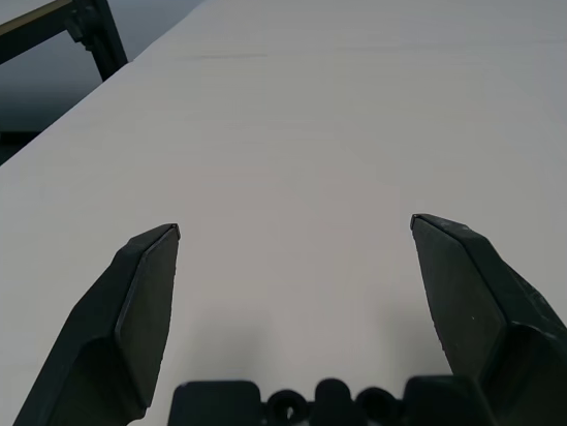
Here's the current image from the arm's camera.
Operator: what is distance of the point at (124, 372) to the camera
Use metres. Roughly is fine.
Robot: 0.08 metres from the camera.
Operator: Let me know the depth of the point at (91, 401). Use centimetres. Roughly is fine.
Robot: Maybe 7 centimetres.
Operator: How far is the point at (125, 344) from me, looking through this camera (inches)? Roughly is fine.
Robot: It's 3 inches away.
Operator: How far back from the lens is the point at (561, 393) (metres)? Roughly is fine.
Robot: 0.07 metres.
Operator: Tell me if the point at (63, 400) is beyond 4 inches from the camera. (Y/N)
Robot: N.
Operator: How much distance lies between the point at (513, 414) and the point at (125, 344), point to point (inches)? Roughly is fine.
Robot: Roughly 3 inches in a straight line.
